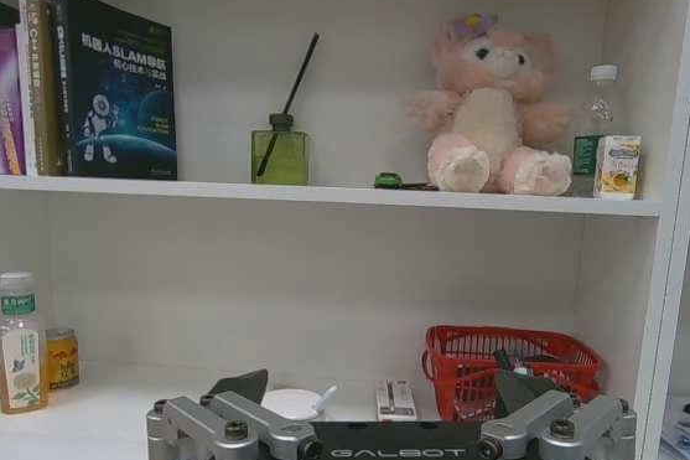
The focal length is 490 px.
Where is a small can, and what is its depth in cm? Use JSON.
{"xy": [62, 340], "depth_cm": 74.9}
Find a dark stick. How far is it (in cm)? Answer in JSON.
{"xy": [310, 52], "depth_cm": 76.2}
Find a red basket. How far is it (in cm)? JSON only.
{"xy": [458, 360], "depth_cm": 65.9}
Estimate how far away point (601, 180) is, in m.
0.604
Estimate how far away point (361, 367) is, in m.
0.854
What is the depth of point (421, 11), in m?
0.755
